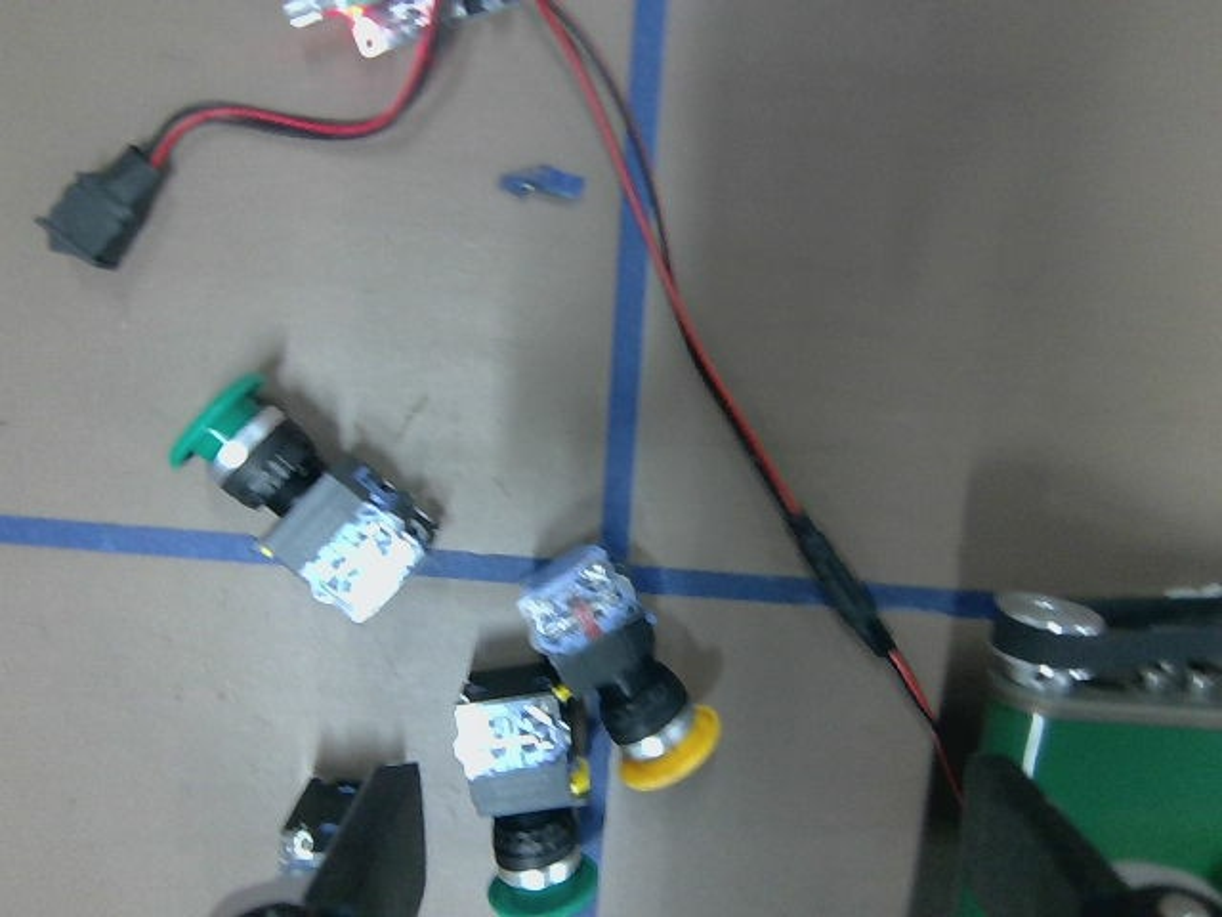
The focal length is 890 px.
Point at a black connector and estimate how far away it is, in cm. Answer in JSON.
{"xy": [96, 220], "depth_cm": 26.5}
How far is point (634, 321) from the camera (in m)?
0.292
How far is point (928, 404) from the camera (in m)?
0.301
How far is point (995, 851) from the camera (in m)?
0.132
